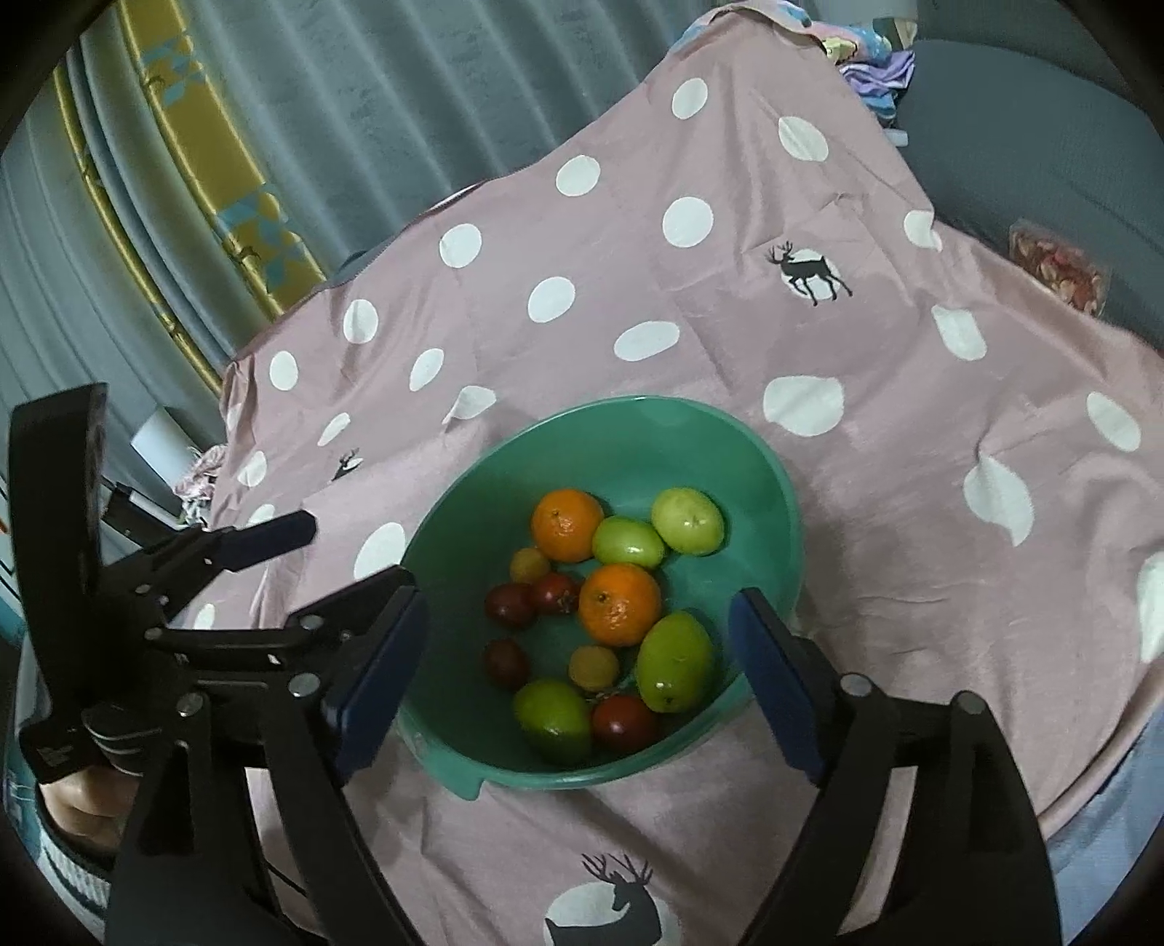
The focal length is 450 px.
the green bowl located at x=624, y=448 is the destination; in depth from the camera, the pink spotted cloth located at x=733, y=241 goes closer
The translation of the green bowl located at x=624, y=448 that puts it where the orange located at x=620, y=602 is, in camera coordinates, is 7 millimeters left, 77 millimeters down and 58 millimeters back.
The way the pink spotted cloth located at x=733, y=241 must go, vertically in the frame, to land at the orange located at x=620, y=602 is down.
